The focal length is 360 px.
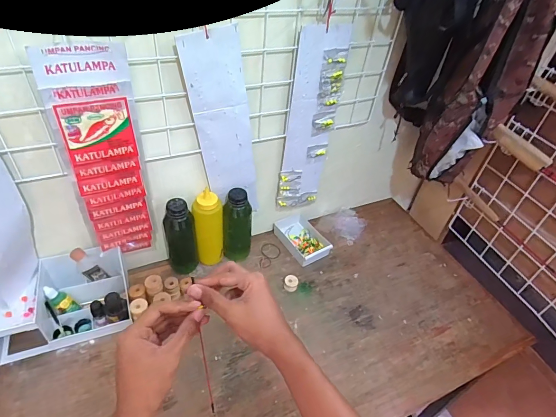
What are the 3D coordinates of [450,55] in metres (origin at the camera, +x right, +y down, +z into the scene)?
(0.323, -0.287, 0.666)

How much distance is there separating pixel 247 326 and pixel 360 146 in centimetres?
59.9

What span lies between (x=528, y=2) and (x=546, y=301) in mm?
597

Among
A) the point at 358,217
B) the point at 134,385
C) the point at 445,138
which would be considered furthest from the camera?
the point at 358,217

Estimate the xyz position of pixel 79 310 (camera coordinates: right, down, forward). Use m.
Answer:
(-0.388, 0.199, 0.695)

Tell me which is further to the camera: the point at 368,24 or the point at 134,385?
the point at 368,24

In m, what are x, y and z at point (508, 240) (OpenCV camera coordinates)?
(0.532, 0.073, 0.821)

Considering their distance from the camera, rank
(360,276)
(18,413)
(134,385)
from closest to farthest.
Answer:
1. (134,385)
2. (18,413)
3. (360,276)

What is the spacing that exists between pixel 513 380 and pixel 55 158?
3.617ft

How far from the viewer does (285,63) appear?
0.630 m

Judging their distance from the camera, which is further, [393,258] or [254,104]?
[393,258]

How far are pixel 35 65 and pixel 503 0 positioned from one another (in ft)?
2.271

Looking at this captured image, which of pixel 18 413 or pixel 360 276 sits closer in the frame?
pixel 18 413

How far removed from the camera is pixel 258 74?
0.623 m

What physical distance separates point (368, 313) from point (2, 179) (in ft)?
2.305

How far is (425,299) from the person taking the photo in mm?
803

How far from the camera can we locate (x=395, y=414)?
64.7 centimetres

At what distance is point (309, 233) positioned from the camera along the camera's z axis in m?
0.915

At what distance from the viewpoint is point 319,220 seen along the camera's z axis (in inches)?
38.45

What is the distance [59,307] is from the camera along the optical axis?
0.667m

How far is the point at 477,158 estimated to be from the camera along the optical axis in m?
0.854

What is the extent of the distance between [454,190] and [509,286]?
260 mm

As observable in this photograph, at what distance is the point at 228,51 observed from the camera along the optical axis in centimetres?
56.1
